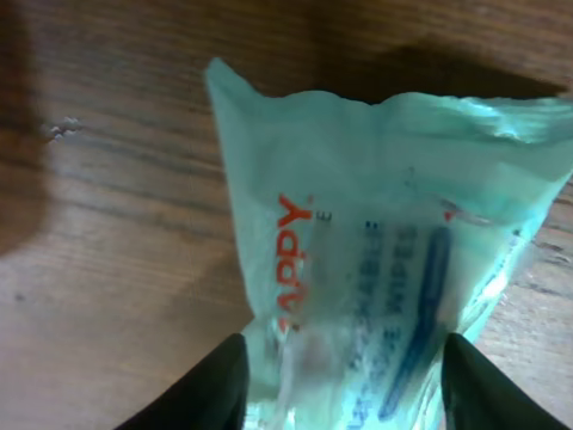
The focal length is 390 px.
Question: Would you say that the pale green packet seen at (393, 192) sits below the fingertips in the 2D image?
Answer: No

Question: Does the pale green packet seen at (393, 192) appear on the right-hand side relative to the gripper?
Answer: Yes

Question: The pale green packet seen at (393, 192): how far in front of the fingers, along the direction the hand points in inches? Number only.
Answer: 0.4

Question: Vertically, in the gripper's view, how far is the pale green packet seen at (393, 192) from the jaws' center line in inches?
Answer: up 1.5

